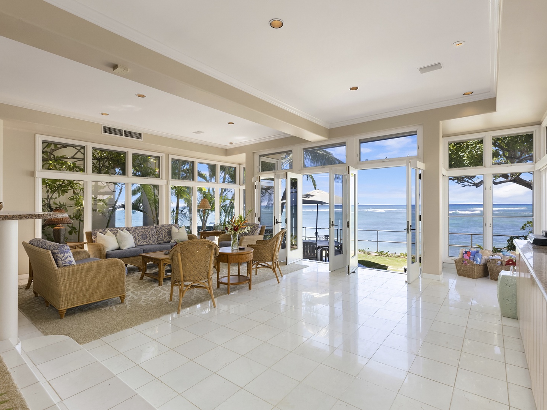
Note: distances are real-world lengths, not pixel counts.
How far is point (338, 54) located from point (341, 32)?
0.47 m

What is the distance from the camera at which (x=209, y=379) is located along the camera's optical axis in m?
2.34

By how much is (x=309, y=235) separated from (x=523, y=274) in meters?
5.50

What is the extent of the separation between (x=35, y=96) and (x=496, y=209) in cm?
830

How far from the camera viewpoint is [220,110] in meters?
4.64

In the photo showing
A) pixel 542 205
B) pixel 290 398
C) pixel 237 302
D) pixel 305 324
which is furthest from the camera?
pixel 542 205

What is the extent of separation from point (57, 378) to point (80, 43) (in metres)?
2.71

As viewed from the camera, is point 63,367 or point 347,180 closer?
point 63,367

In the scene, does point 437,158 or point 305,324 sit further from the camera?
point 437,158

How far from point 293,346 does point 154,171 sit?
6464 mm

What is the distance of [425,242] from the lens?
5326mm

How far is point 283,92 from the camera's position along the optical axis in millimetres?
4773

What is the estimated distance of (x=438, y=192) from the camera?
17.1 ft

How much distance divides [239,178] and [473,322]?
7.80 m

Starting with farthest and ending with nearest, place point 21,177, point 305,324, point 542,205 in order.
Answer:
1. point 21,177
2. point 542,205
3. point 305,324

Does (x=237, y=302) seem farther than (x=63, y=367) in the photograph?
Yes

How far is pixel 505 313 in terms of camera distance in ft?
11.3

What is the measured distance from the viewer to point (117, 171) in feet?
23.8

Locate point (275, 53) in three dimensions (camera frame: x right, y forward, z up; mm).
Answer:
(33, 3555, 1791)

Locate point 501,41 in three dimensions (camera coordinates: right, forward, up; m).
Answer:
(2.10, 2.69, 1.50)

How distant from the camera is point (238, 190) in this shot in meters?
9.95

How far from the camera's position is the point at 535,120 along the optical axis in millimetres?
5009

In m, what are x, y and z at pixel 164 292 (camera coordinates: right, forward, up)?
(-1.62, 4.57, -1.31)
